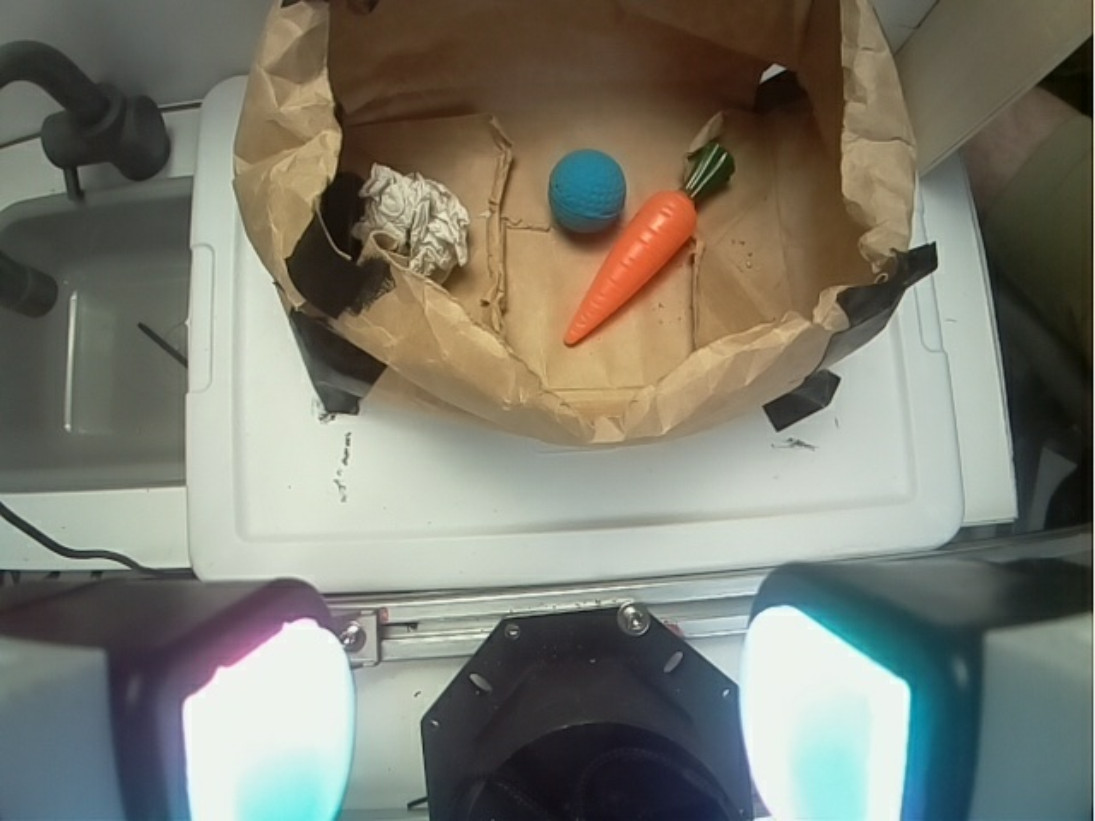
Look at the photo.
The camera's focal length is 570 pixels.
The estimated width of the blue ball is 37 mm.
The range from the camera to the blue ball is 272 mm.
